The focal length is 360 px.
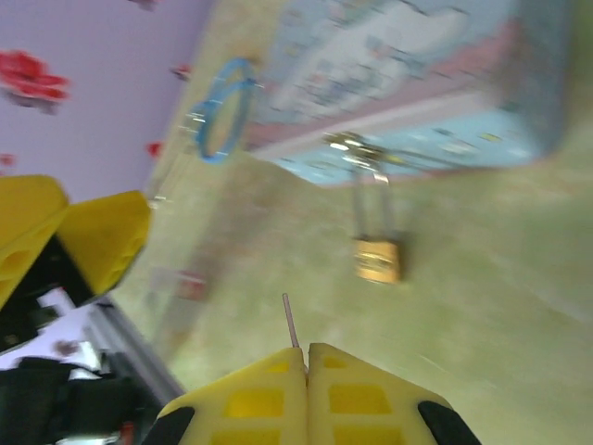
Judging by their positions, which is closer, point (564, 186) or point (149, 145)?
point (564, 186)

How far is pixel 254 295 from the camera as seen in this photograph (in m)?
0.319

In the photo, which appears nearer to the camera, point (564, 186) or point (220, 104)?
point (564, 186)

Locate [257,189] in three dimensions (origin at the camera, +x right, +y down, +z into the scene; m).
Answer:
(-0.043, -0.034, 0.369)

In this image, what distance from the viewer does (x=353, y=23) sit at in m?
0.199

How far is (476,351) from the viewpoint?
0.569 feet

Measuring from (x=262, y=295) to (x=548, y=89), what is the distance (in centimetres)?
24.0

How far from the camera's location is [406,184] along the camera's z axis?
23.4 cm

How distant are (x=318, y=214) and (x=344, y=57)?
4.91 inches

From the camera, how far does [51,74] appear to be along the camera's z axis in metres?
0.613

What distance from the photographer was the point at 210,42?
64.4cm

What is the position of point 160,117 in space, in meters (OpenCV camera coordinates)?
(-0.282, -0.216, 0.733)

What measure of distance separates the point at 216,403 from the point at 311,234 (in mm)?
226

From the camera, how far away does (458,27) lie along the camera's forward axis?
14.5 centimetres

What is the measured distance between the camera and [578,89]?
17.5 centimetres

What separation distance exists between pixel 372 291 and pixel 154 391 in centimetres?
30.2

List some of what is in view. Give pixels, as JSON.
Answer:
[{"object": "thin key", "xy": [290, 320]}]

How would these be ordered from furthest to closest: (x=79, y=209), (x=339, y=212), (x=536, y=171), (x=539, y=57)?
(x=339, y=212), (x=79, y=209), (x=536, y=171), (x=539, y=57)
